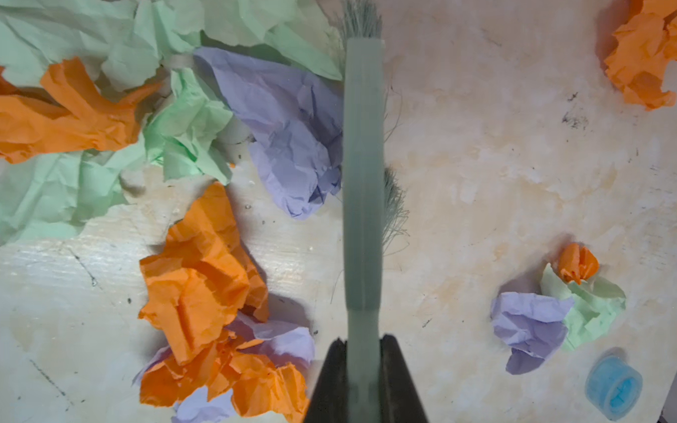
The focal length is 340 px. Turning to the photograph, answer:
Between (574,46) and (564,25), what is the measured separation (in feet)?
0.055

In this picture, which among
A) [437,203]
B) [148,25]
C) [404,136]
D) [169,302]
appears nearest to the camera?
[148,25]

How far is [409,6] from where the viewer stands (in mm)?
178

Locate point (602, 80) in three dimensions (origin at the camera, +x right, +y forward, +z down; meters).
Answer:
(0.198, 0.227, -0.092)

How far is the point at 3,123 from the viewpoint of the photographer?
0.472 ft

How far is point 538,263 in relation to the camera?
264 mm

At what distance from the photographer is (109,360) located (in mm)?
201

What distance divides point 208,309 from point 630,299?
36.4cm

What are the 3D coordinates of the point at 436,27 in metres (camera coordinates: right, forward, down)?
(0.059, 0.185, -0.103)

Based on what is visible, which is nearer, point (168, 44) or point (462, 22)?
point (168, 44)

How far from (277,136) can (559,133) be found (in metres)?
0.205

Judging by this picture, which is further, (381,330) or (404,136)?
(381,330)

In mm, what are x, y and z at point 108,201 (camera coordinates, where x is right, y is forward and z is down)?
(-113, 175, -6)

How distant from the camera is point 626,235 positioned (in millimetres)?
282

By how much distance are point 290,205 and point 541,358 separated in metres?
0.209

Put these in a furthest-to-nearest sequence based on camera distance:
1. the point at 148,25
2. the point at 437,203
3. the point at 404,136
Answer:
the point at 437,203 → the point at 404,136 → the point at 148,25

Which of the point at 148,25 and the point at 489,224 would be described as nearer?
the point at 148,25

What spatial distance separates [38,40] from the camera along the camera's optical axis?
0.147 meters

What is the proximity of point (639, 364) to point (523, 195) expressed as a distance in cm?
25.2

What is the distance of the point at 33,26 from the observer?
0.475 ft

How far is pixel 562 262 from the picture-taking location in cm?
25.9

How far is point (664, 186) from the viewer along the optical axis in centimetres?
27.7

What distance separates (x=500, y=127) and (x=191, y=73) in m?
0.190
